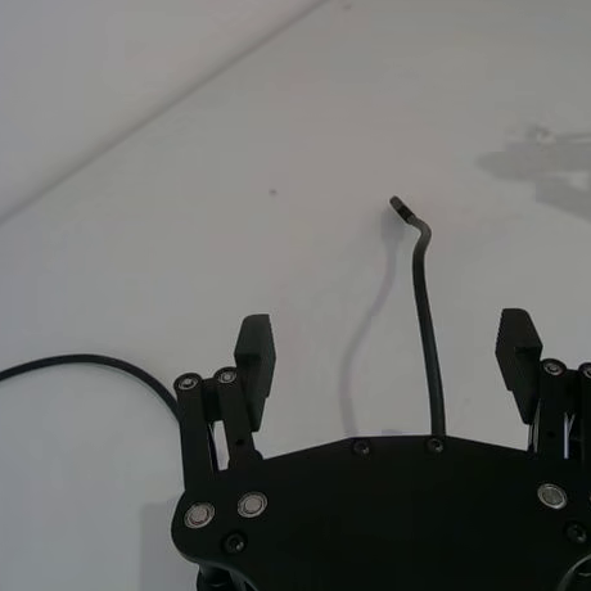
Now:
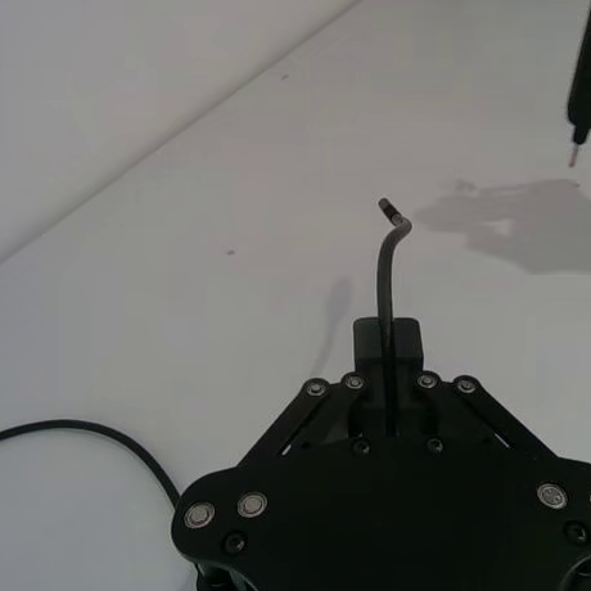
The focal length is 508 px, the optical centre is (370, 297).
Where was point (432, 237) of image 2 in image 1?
[495, 186]
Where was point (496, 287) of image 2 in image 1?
[564, 246]
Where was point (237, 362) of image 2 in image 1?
[272, 308]
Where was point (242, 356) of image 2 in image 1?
[278, 302]
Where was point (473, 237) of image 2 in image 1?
[542, 188]
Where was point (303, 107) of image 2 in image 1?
[365, 41]
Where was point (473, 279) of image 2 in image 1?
[538, 236]
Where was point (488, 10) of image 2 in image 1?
out of view
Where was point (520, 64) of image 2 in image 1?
out of view
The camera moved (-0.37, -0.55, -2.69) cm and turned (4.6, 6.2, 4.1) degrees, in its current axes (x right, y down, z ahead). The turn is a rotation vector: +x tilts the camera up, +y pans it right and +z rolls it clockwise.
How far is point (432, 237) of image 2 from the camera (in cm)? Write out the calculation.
Same point in image 1: (495, 186)
Lens distortion: small
Corrected for the turn = (495, 186) rotated by (-4.6, -6.2, -4.1) degrees = (430, 223)
Shift in y = 223 - 237 = -14 px
Pixels from centre = 223 - 297 = -74 px
Depth = (focal length * move down - pixels from centre * move ahead) / shift = (508 * (-0.55) - (-74) * (-2.69)) / (-14) = (-279.4 - 199.06) / (-14) = -478.46 / (-14) = 34.2 cm
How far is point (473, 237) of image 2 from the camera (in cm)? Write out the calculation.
Same point in image 1: (542, 188)
Lens distortion: small
Corrected for the turn = (542, 188) rotated by (-4.6, -6.2, -4.1) degrees = (474, 223)
Shift in y = 223 - 237 = -14 px
Pixels from centre = 223 - 297 = -74 px
Depth = (focal length * move down - pixels from centre * move ahead) / shift = (508 * (-0.55) - (-74) * (-2.69)) / (-14) = (-279.4 - 199.06) / (-14) = -478.46 / (-14) = 34.2 cm
